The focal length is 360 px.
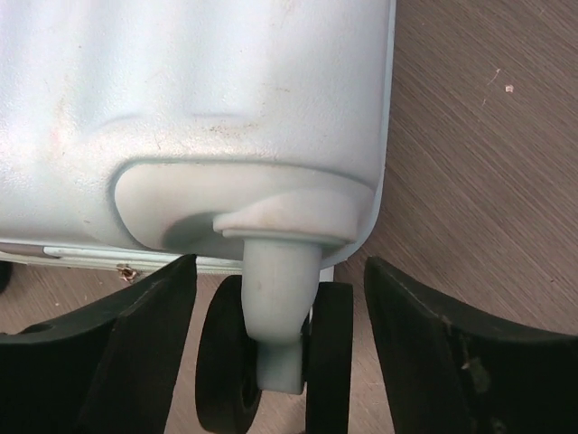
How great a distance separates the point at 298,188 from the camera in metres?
0.104

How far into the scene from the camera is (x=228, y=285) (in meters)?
0.134

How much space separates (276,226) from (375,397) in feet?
0.824

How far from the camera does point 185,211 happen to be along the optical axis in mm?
111

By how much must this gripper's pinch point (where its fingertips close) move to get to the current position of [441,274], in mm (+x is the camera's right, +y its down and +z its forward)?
(135, 27, 150)

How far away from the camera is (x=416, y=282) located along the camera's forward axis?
0.107m

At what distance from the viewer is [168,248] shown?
130mm

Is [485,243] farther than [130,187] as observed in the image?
Yes

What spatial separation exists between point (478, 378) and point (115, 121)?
11.5 centimetres

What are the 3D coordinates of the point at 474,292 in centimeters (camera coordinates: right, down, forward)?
(15.8, 5.9, 29.3)

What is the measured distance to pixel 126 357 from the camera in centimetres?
8.5

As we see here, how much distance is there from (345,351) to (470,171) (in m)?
0.250

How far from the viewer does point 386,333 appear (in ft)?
0.385

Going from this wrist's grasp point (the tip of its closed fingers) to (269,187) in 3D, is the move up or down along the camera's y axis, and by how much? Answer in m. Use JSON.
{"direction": "up", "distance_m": 0.028}

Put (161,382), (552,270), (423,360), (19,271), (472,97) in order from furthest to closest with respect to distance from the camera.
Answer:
(19,271), (472,97), (552,270), (161,382), (423,360)

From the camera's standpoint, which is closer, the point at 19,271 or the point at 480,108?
the point at 480,108

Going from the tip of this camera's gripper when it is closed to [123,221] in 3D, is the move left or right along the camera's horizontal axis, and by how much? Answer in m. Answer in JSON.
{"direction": "left", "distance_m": 0.052}

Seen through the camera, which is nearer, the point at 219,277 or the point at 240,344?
the point at 240,344

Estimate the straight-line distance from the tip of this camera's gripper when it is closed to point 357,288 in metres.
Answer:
0.178

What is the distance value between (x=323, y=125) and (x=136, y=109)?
57mm

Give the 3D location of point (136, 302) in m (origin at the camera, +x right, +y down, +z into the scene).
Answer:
(-0.039, 0.022, 0.094)

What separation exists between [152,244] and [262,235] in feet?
0.147

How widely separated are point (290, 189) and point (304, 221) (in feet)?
0.034

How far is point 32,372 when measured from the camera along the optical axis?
5.4cm

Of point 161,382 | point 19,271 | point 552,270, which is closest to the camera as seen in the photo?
point 161,382

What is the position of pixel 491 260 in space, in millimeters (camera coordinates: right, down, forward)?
(173, 33, 294)

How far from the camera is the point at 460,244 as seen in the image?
0.300m
